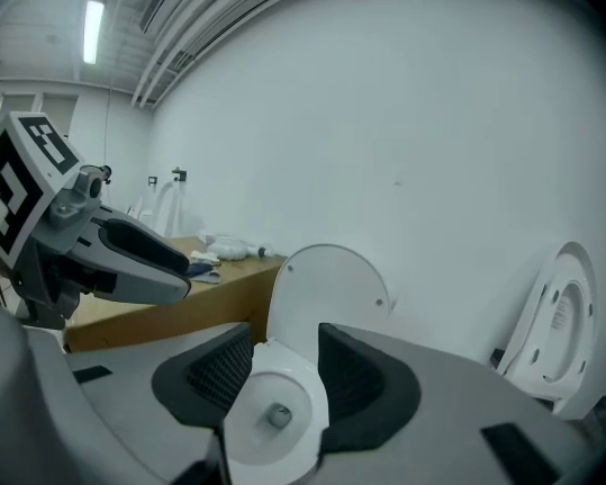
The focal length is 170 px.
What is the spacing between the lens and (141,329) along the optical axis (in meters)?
0.273

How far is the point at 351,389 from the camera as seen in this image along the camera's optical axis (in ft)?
0.212

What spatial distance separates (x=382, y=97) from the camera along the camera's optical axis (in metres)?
0.532

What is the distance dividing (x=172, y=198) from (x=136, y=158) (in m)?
2.509

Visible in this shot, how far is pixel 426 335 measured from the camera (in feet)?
1.765

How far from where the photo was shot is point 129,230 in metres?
0.124

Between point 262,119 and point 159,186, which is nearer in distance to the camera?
point 262,119

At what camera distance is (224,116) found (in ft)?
3.282

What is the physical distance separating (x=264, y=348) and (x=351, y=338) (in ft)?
1.894

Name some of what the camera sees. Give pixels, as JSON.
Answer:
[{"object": "ceiling lamp", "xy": [93, 16]}]

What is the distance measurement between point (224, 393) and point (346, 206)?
0.672m

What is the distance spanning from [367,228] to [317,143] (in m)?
0.426

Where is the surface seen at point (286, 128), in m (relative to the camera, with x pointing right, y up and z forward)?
(-0.074, 0.573, 0.761)

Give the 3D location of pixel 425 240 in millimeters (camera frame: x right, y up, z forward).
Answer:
(427, 8, 534)

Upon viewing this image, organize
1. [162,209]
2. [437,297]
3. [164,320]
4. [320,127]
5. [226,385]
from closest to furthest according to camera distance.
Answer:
1. [226,385]
2. [164,320]
3. [437,297]
4. [320,127]
5. [162,209]

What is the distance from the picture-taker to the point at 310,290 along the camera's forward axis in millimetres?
510

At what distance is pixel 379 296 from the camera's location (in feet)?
1.357

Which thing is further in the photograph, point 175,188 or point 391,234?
point 175,188
